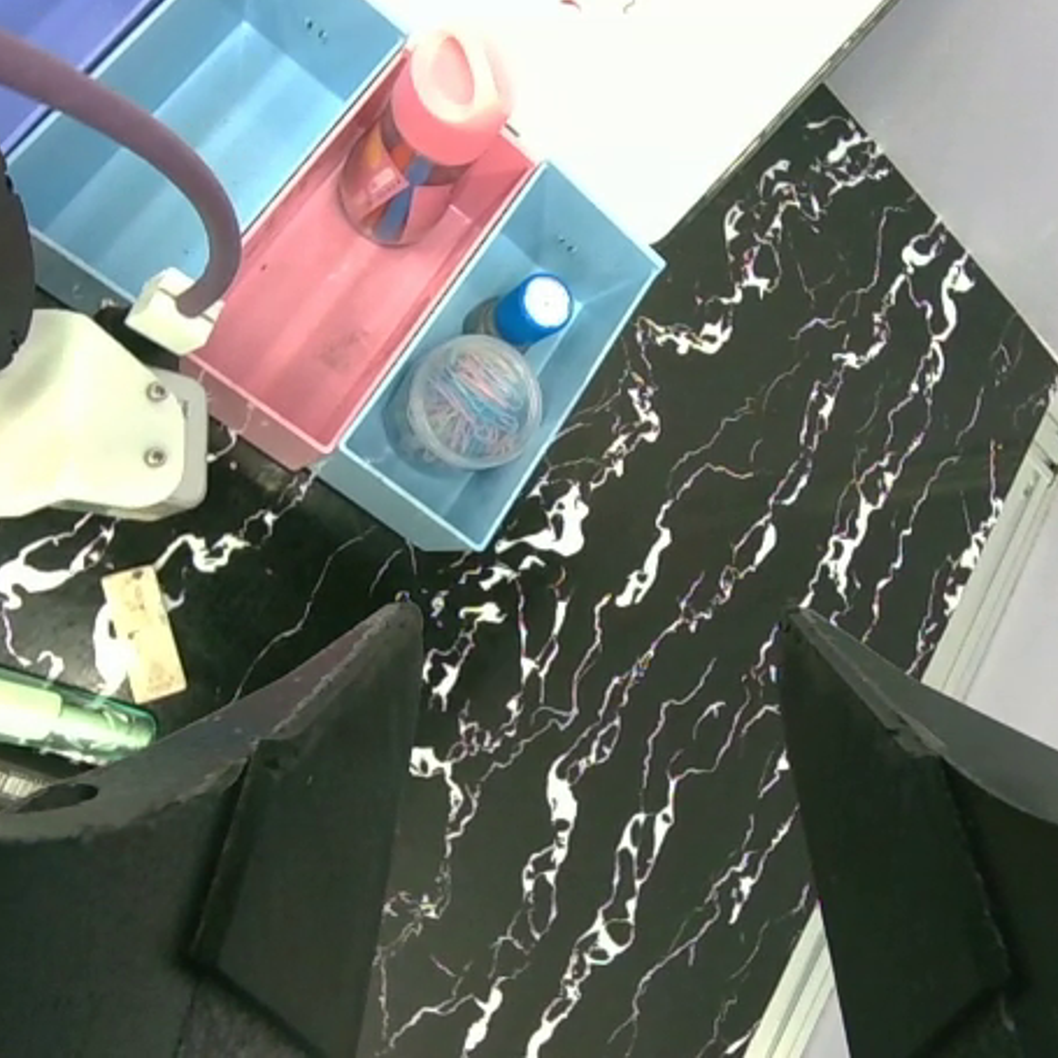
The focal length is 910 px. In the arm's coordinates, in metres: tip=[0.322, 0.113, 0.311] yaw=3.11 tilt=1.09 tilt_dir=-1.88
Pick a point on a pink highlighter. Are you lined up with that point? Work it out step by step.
Pink highlighter: pixel (435, 117)
Going straight down, the gripper lands at: (298, 643)
Gap right in the image ~ 0.021 m
Gap up in the image ~ 0.192 m
Image right, in the arm's axes = (cos(yaw), sin(yaw)) = (cos(3.11), sin(3.11)) = (-1.000, 0.032)
Image up, in the arm's axes = (-sin(yaw), cos(yaw)) = (-0.032, -1.000)
Move = gap right * image right + gap up * image up = 0.021 * (-1.000, 0.032) + 0.192 * (-0.032, -1.000) = (-0.027, -0.191) m
New position = tip + move = (0.322, 0.113) + (-0.027, -0.191) = (0.295, -0.078) m
Distance to move = sqrt((-0.027)**2 + (-0.191)**2) = 0.193 m
Lined up (within 0.02 m)? 0.193 >= 0.02, so no
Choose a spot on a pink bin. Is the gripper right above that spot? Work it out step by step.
Pink bin: pixel (296, 326)
Going straight down, the gripper lands at: (298, 643)
Gap right in the image ~ -0.009 m
Gap up in the image ~ 0.145 m
Image right, in the arm's axes = (cos(yaw), sin(yaw)) = (cos(3.11), sin(3.11)) = (-1.000, 0.032)
Image up, in the arm's axes = (-sin(yaw), cos(yaw)) = (-0.032, -1.000)
Move = gap right * image right + gap up * image up = -0.009 * (-1.000, 0.032) + 0.145 * (-0.032, -1.000) = (0.004, -0.145) m
New position = tip + move = (0.322, 0.113) + (0.004, -0.145) = (0.326, -0.032) m
Distance to move = sqrt(0.004**2 + (-0.145)**2) = 0.145 m
Lined up (within 0.02 m)? 0.145 >= 0.02, so no
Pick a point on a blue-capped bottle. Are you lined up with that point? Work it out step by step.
Blue-capped bottle: pixel (531, 305)
Going straight down, the gripper lands at: (298, 643)
Gap right in the image ~ 0.081 m
Gap up in the image ~ 0.147 m
Image right, in the arm's axes = (cos(yaw), sin(yaw)) = (cos(3.11), sin(3.11)) = (-1.000, 0.032)
Image up, in the arm's axes = (-sin(yaw), cos(yaw)) = (-0.032, -1.000)
Move = gap right * image right + gap up * image up = 0.081 * (-1.000, 0.032) + 0.147 * (-0.032, -1.000) = (-0.086, -0.144) m
New position = tip + move = (0.322, 0.113) + (-0.086, -0.144) = (0.236, -0.031) m
Distance to move = sqrt((-0.086)**2 + (-0.144)**2) = 0.168 m
Lined up (within 0.02 m)? 0.168 >= 0.02, so no
